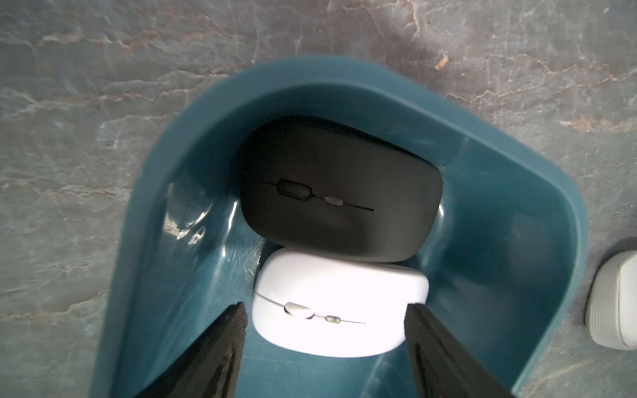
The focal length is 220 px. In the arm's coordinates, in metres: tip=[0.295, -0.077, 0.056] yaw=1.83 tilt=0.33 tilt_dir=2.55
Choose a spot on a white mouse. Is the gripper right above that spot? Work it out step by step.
White mouse: at (338, 292)
Where the gripper would land: (311, 286)
Error right in the picture ≈ 0.014 m
Error up in the picture ≈ -0.005 m
Picture right, in the arm's axes = (cos(yaw), sin(yaw)) = (cos(1.83), sin(1.83)) = (-0.256, 0.967)
Picture up, in the arm's axes = (-sin(yaw), cos(yaw)) = (-0.967, -0.256)
Move = error right × picture right + error up × picture up = 0.014 × (-0.256, 0.967) + (-0.005) × (-0.967, -0.256) = (0.001, 0.015) m
Target = tip + move = (0.295, -0.077) + (0.001, 0.015) = (0.296, -0.062) m
Distance to move = √(0.001² + 0.015²) = 0.015 m
Lined up (within 0.02 m)? 0.015 < 0.02, so yes
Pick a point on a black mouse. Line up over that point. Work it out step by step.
Black mouse: at (342, 193)
Where the gripper would land: (311, 286)
Error right in the picture ≈ 0.014 m
Error up in the picture ≈ 0.046 m
Picture right, in the arm's axes = (cos(yaw), sin(yaw)) = (cos(1.83), sin(1.83)) = (-0.256, 0.967)
Picture up, in the arm's axes = (-sin(yaw), cos(yaw)) = (-0.967, -0.256)
Move = error right × picture right + error up × picture up = 0.014 × (-0.256, 0.967) + 0.046 × (-0.967, -0.256) = (-0.048, 0.002) m
Target = tip + move = (0.295, -0.077) + (-0.048, 0.002) = (0.247, -0.075) m
Distance to move = √((-0.048)² + 0.002²) = 0.048 m
Already lined up (within 0.02 m)? 0.048 ≥ 0.02, so no
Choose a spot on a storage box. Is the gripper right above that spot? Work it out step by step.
Storage box: at (500, 193)
Where the gripper would land: (311, 286)
Error right in the picture ≈ 0.085 m
Error up in the picture ≈ 0.046 m
Picture right, in the arm's axes = (cos(yaw), sin(yaw)) = (cos(1.83), sin(1.83)) = (-0.256, 0.967)
Picture up, in the arm's axes = (-sin(yaw), cos(yaw)) = (-0.967, -0.256)
Move = error right × picture right + error up × picture up = 0.085 × (-0.256, 0.967) + 0.046 × (-0.967, -0.256) = (-0.066, 0.070) m
Target = tip + move = (0.295, -0.077) + (-0.066, 0.070) = (0.229, -0.007) m
Distance to move = √((-0.066)² + 0.070²) = 0.096 m
Lined up (within 0.02 m)? 0.096 ≥ 0.02, so no
